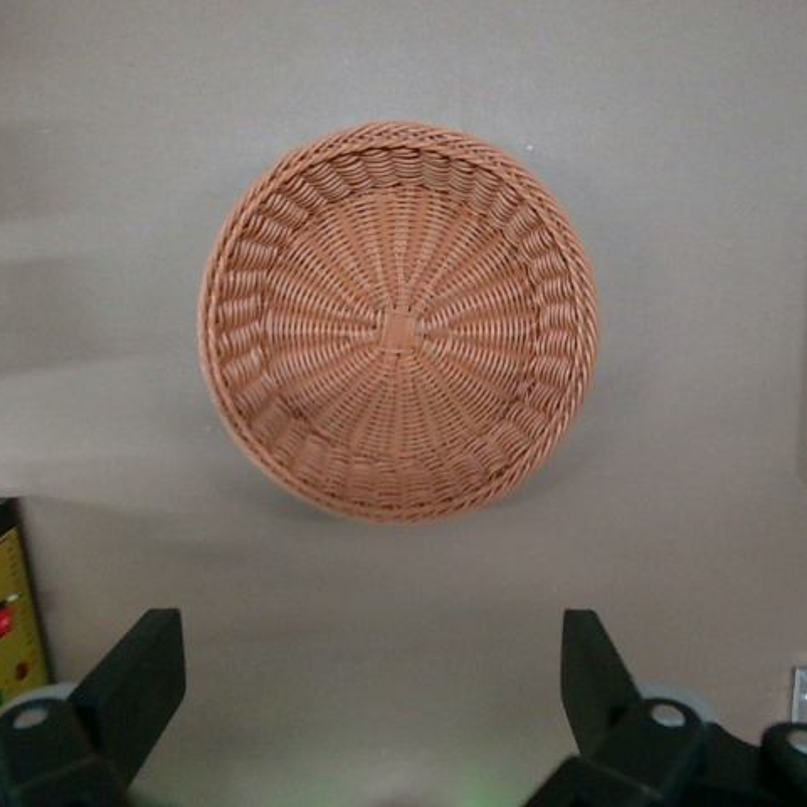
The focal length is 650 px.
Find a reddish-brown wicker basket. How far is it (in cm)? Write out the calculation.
Location: (397, 328)
Edges: (200, 322), (597, 322)
Size in the image = 597 - 200 = 397 px
Actual size ≈ 28.9 cm
Distance from the camera = focal length · actual size / size in the image = 650 · 28.9 / 397 = 47.3 cm
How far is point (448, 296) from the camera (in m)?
0.513
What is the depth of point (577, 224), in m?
0.518
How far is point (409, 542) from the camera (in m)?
0.577
